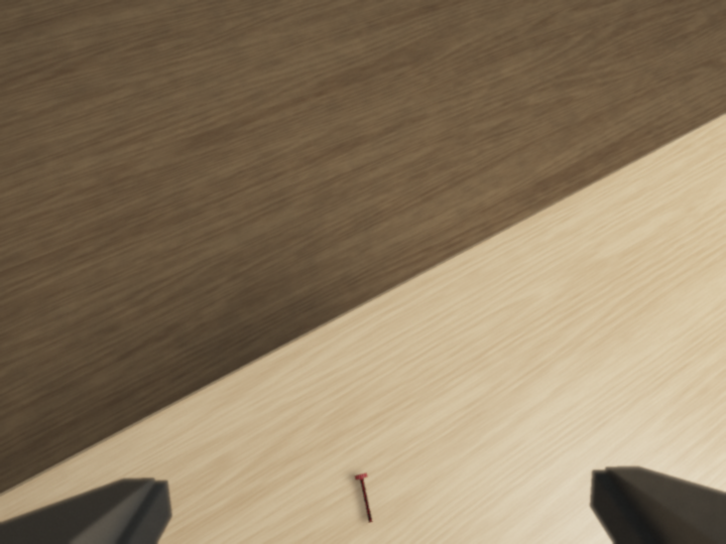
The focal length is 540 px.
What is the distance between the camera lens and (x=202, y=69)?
1.35 metres

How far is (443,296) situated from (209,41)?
1.28 m

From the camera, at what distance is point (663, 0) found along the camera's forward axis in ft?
5.55

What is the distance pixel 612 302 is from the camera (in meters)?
0.37

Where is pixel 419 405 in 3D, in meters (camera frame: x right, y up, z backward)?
(0.034, -0.081, -0.326)

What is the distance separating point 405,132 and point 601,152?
515 mm

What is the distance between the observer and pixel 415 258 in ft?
3.93

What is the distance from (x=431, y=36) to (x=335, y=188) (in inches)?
22.87

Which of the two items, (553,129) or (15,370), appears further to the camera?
(553,129)

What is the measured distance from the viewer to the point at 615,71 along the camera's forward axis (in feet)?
5.02

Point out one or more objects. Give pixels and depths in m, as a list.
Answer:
- bolt (365,496): 0.296 m

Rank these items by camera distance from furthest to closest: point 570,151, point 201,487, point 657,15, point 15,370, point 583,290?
1. point 657,15
2. point 570,151
3. point 15,370
4. point 583,290
5. point 201,487

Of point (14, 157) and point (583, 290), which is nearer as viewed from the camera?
point (583, 290)

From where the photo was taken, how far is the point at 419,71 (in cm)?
143.6

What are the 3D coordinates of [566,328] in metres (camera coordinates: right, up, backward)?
(0.135, -0.038, -0.359)

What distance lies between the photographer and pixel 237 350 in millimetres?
1062

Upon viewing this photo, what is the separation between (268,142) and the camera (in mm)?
1279

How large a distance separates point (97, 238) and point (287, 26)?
2.479ft
